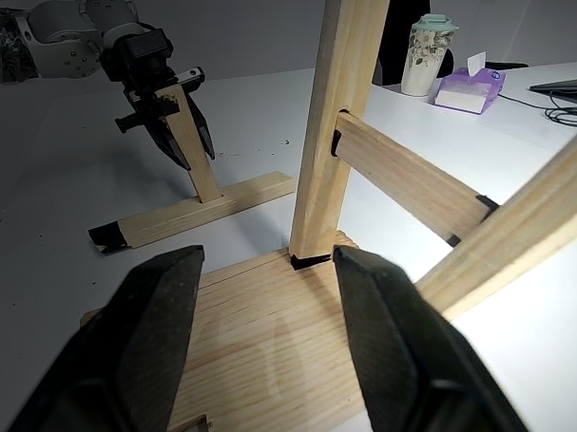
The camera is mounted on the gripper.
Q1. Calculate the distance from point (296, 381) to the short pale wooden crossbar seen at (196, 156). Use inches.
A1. 9.0 in

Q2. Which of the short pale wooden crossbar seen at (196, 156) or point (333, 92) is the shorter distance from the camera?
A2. point (333, 92)

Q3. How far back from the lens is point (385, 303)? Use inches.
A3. 2.5 in

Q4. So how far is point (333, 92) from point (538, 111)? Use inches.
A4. 26.0 in

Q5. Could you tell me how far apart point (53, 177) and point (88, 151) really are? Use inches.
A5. 3.0 in

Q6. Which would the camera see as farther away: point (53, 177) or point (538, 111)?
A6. point (538, 111)

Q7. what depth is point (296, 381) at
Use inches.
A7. 6.4 in

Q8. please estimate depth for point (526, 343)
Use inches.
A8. 8.4 in

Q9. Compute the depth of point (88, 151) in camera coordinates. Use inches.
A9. 17.8 in

